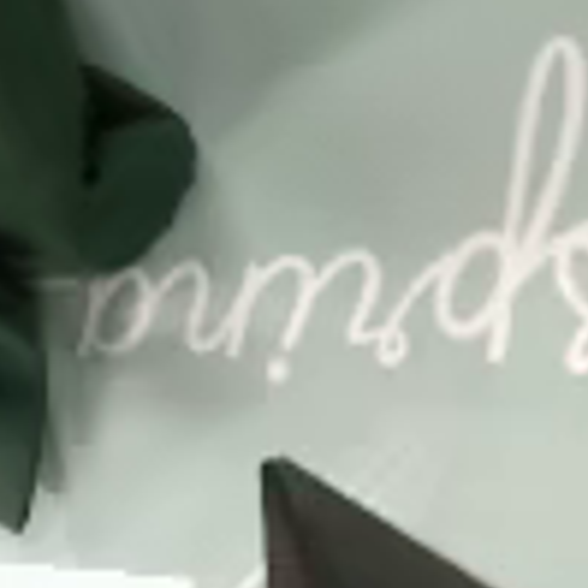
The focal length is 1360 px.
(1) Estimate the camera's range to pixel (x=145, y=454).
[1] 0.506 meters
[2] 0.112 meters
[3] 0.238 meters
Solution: 3
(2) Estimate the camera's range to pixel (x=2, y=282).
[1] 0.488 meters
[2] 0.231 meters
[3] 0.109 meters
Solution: 2
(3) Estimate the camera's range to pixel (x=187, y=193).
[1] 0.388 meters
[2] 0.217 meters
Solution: 2
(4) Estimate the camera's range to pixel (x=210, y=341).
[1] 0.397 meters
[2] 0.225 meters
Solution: 2
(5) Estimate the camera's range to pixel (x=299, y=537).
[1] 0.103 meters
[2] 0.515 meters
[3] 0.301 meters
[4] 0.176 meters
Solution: 4
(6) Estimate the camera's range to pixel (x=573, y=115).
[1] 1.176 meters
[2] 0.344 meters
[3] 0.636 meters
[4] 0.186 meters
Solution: 4
